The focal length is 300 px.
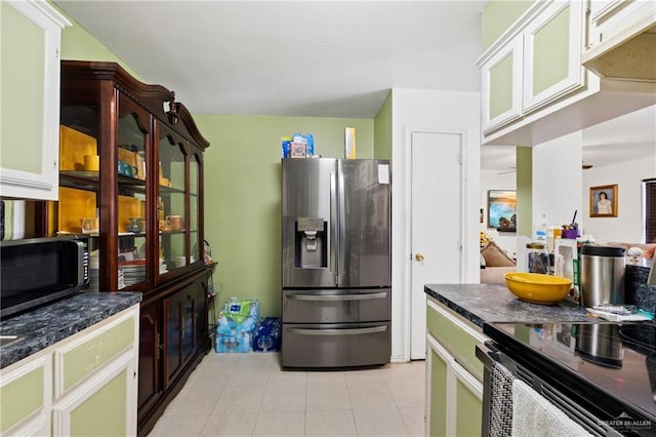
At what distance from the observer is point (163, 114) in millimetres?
2010

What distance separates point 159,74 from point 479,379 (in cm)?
299

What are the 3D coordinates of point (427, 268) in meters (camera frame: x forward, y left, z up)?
(2.73, -0.92, -0.46)

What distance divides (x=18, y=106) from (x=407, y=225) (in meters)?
2.50

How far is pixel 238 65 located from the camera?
91.4 inches

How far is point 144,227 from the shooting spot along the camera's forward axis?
1.83m

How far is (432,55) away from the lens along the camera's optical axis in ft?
7.20

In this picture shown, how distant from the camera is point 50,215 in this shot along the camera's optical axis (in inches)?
57.4

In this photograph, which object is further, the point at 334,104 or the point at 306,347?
the point at 334,104

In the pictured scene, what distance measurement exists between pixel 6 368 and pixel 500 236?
23.9ft

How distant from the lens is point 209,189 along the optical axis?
336 centimetres

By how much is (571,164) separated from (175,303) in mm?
2543

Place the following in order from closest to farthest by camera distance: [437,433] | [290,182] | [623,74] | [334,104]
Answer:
[623,74]
[437,433]
[290,182]
[334,104]

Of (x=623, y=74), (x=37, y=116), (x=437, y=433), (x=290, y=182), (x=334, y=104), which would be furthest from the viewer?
(x=334, y=104)

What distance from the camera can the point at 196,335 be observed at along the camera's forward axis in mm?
2566

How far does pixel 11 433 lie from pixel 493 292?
1815mm

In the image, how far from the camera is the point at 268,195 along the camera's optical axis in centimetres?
338

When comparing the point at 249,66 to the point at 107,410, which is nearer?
the point at 107,410

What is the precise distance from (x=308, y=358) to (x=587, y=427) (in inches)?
86.4

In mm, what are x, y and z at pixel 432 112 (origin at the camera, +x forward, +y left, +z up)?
(2756, -965, 984)

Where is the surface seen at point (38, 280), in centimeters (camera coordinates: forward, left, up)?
(117, 114, -24)

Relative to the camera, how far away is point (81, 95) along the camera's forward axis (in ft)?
5.00

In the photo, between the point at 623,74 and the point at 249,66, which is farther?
the point at 249,66
